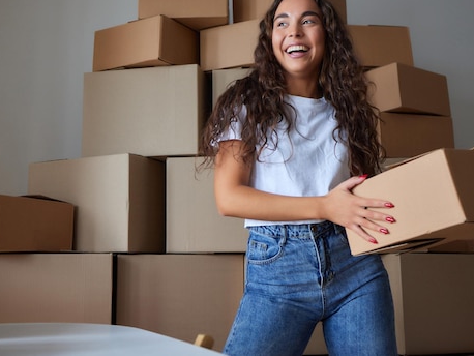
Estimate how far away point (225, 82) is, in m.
2.00
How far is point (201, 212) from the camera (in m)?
1.86
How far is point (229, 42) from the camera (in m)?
2.04
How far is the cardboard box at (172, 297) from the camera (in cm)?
180.8
